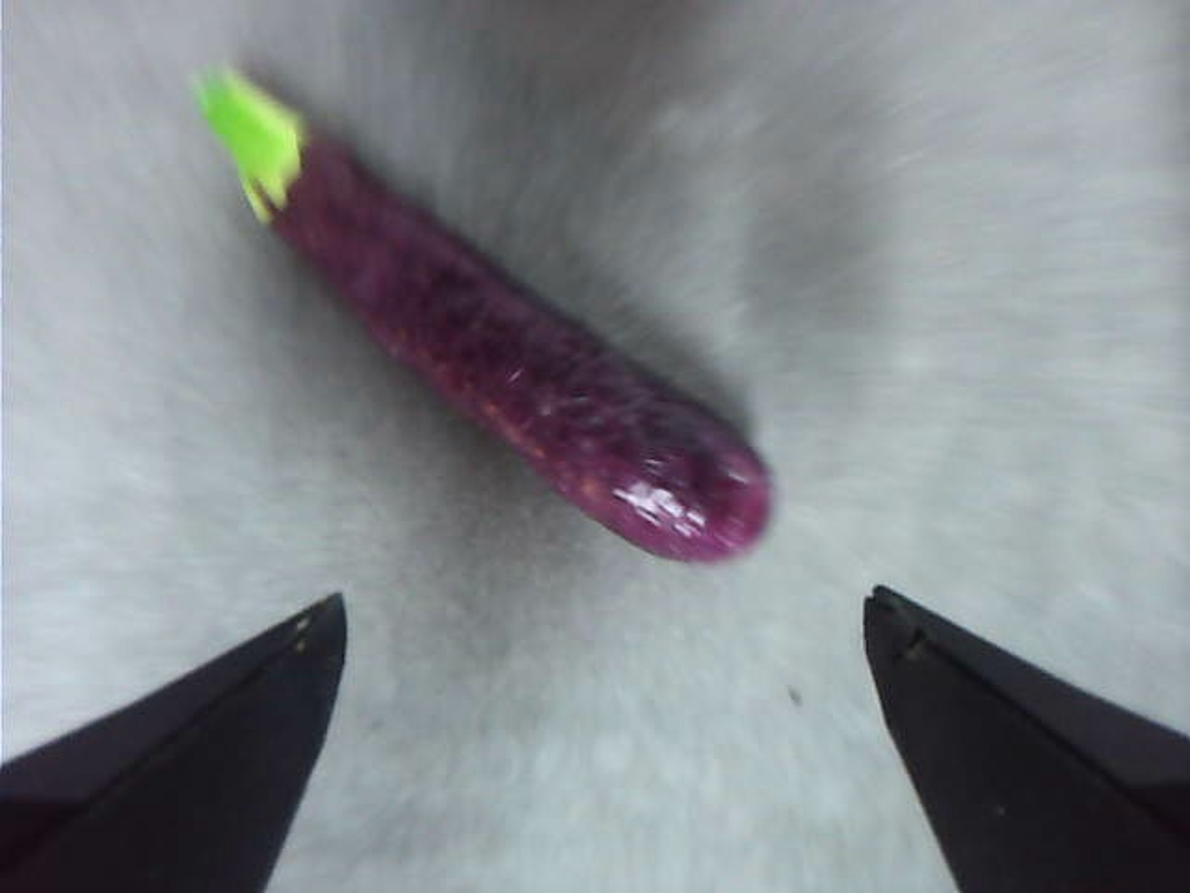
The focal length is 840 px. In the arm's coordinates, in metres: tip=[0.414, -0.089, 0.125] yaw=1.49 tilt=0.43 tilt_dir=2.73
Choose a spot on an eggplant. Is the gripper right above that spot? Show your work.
Eggplant: pixel (523, 382)
Spot straight below the gripper: (553, 557)
Error right in the picture: about -0.010 m
Error up in the picture: about 0.047 m
Picture right, in the arm's axes = (cos(yaw), sin(yaw)) = (cos(1.49), sin(1.49)) = (0.081, 0.997)
Picture up, in the arm's axes = (-sin(yaw), cos(yaw)) = (-0.997, 0.081)
Move = error right * picture right + error up * picture up = -0.010 * (0.081, 0.997) + 0.047 * (-0.997, 0.081) = (-0.048, -0.006) m
New position = tip + move = (0.414, -0.089) + (-0.048, -0.006) = (0.366, -0.095) m
Length of the move = sqrt((-0.048)^2 + (-0.006)^2) = 0.048 m
Lined up (within 0.02 m)? 0.048 >= 0.02, so no
